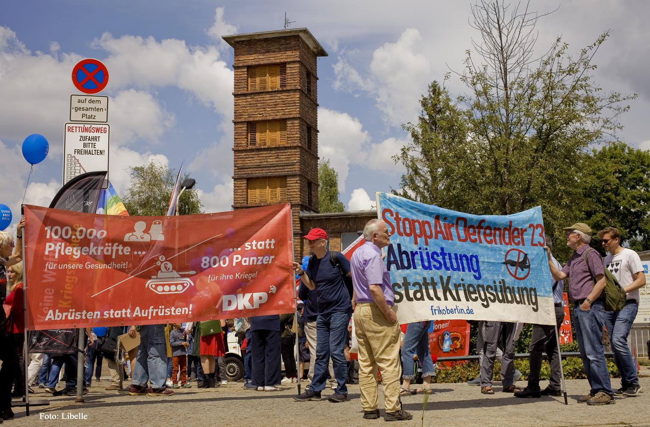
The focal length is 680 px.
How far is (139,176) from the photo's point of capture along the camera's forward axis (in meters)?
52.0

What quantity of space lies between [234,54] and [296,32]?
4.34m

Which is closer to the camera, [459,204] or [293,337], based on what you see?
[293,337]

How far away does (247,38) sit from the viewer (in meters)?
42.1

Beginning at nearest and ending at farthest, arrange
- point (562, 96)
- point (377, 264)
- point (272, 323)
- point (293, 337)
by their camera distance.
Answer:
point (377, 264) → point (272, 323) → point (293, 337) → point (562, 96)

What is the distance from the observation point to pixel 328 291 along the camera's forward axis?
8.47 meters

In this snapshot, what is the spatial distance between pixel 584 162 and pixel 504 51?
4.17 meters

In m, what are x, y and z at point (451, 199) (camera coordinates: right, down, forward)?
(4.00, -0.44, 21.53)

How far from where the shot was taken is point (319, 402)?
27.6 ft

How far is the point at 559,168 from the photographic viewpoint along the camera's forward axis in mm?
20359

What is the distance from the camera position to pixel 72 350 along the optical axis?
977 centimetres

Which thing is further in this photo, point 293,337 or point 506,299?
point 293,337

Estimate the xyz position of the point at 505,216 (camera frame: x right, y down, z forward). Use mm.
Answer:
(2185, 34, 8258)

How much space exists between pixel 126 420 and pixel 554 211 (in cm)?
1551

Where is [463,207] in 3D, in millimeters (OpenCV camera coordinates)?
(4335, -193, 21328)

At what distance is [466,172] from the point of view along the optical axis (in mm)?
20484

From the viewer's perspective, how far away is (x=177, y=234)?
8953 millimetres

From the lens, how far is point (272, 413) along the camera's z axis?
7.52 m

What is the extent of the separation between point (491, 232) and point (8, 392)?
19.0ft

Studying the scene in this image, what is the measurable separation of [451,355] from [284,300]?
4769 mm

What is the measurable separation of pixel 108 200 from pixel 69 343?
241 cm

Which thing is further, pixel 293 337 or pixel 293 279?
pixel 293 337

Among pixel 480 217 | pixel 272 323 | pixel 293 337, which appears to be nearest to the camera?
pixel 480 217
